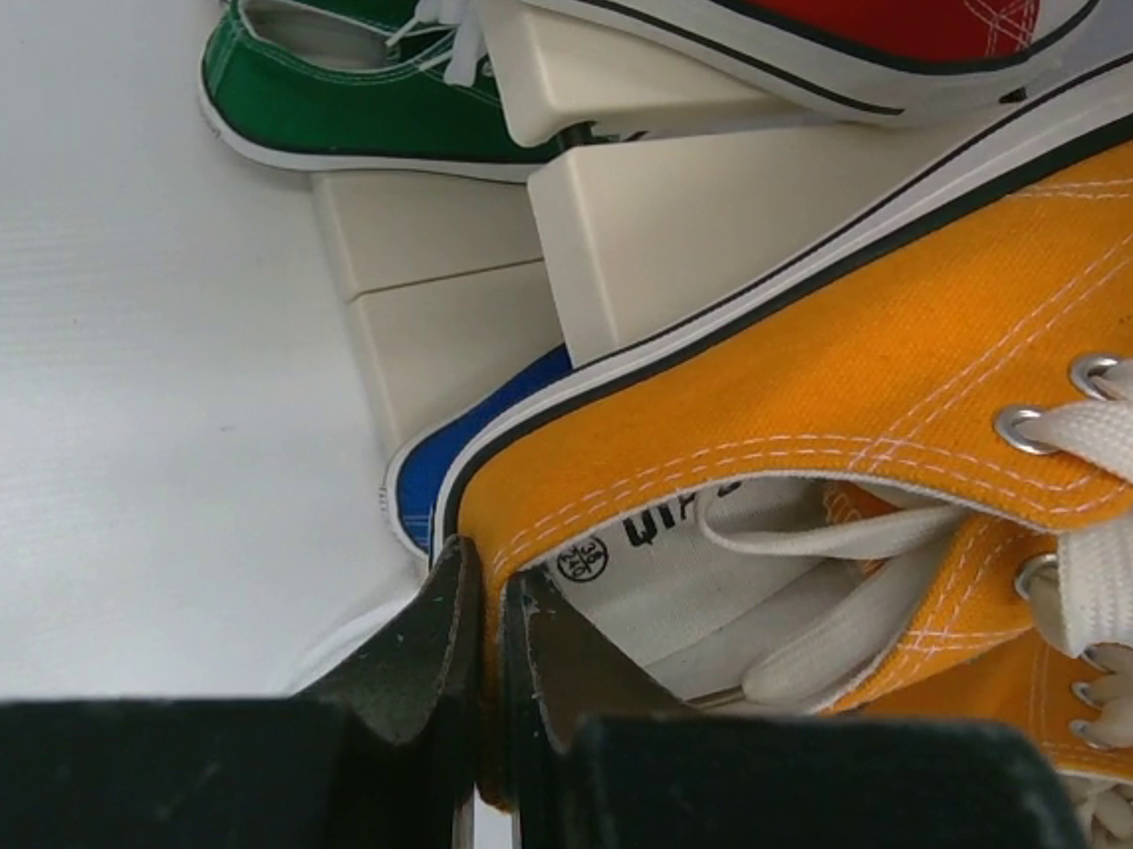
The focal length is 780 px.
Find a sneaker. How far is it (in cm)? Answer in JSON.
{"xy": [804, 494], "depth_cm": 16.9}
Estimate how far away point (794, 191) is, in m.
0.24
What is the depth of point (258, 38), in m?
0.30
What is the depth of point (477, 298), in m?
0.41
